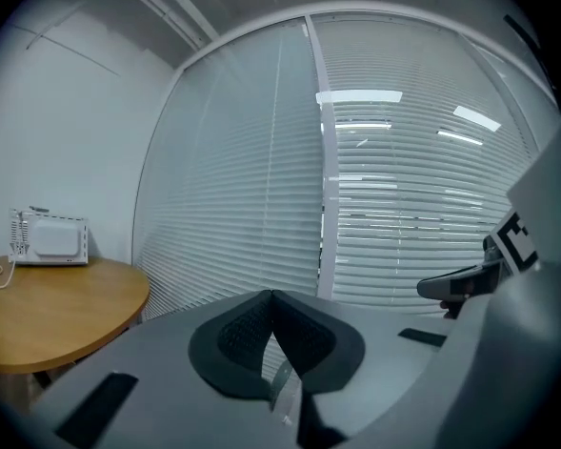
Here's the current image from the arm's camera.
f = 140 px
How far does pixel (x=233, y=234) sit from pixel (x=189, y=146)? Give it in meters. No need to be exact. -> 0.45
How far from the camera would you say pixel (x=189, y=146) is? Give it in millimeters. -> 496
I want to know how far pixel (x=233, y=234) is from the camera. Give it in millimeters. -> 398
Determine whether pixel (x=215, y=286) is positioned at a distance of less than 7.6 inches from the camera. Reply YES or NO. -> NO
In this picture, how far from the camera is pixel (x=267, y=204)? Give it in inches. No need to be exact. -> 15
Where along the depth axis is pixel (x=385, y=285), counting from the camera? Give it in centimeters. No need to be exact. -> 27
